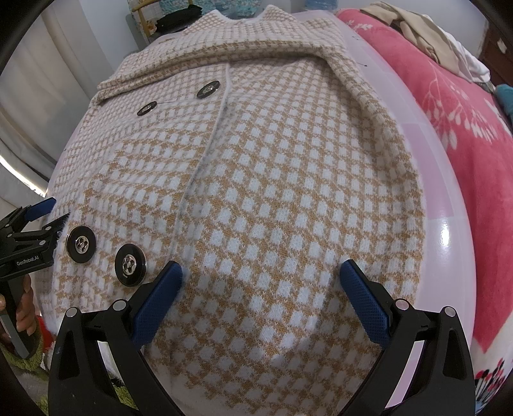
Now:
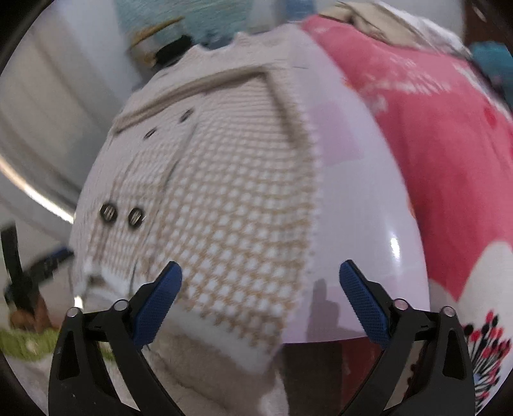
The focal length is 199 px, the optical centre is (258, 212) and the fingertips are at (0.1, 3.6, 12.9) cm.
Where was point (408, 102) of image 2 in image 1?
[477, 148]
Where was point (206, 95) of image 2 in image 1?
[234, 68]
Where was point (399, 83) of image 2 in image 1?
[467, 120]
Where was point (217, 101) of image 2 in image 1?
[253, 79]
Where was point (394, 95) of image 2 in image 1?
[464, 134]
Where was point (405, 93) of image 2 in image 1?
[474, 136]
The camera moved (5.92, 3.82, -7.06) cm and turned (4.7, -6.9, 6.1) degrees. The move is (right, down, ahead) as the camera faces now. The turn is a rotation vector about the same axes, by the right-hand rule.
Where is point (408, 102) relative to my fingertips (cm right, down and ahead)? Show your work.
Same point in image 1: (477, 148)
Lens distortion: too large to triangulate
Depth ~ 14.9 cm
Right of the camera ~ 17.0 cm
Down from the camera ~ -12.4 cm
From the fingertips = (right, down, depth) - fingertips = (17.0, -12.4, 14.9) - (0.1, 3.6, 12.9) = (16.9, -16.0, 2.0) cm
Would the fingertips close on that exact spot? no
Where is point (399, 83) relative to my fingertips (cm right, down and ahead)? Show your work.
Same point in image 1: (467, 120)
Lens distortion: too large to triangulate
Depth ~ 16.0 cm
Right of the camera ~ 17.8 cm
Down from the camera ~ -16.3 cm
From the fingertips = (right, down, depth) - fingertips = (17.8, -16.3, 16.0) - (0.1, 3.6, 12.9) = (17.7, -19.9, 3.1) cm
Would the fingertips close on that exact spot? no
